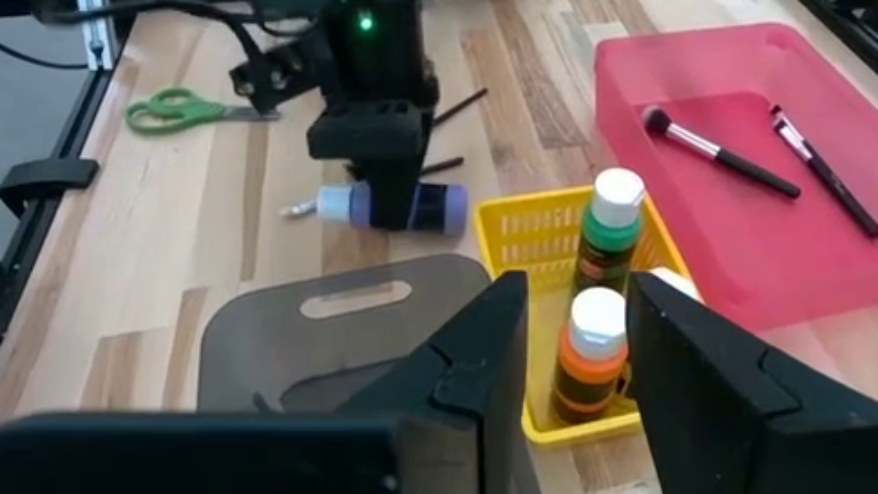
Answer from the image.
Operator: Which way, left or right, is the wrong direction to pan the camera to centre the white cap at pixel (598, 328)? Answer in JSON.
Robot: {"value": "left"}
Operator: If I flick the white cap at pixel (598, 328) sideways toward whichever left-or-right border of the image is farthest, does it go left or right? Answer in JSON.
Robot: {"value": "left"}
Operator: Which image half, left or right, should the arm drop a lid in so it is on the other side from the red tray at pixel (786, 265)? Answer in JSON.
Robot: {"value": "left"}
